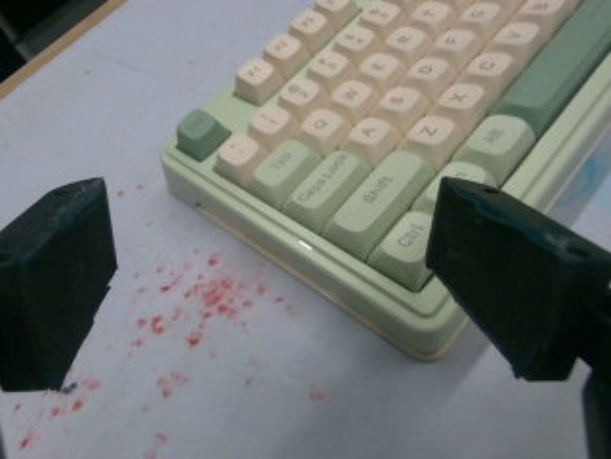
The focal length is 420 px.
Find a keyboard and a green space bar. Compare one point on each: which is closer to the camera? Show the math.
Keyboard: pixel (403, 92), depth ≈ 15.8 cm
Green space bar: pixel (535, 100), depth ≈ 13.8 cm
Compare the depths: 13.8 < 15.8
Answer: green space bar
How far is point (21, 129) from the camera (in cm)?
32.2
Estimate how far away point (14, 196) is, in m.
0.268
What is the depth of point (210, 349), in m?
0.157
